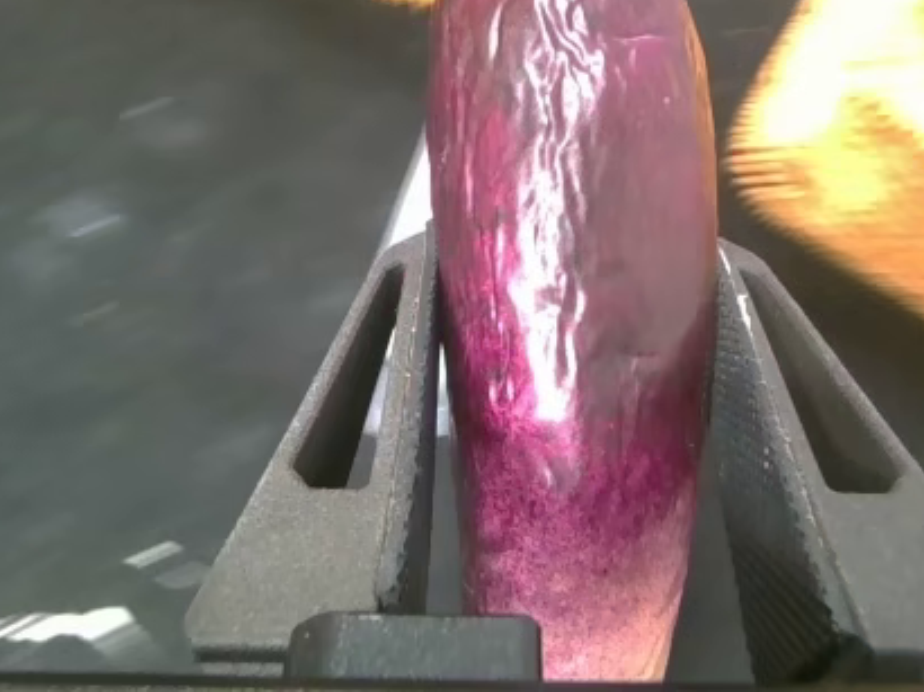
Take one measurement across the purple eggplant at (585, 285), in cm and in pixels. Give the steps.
True size ~ 4.0 cm
Opposite edges: (440, 292), (715, 280)
Size in the image = sqrt((715 - 440)**2 + (292 - 280)**2) = 275 px
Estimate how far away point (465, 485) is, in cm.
10.8
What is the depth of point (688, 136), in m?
0.103
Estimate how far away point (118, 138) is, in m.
0.206
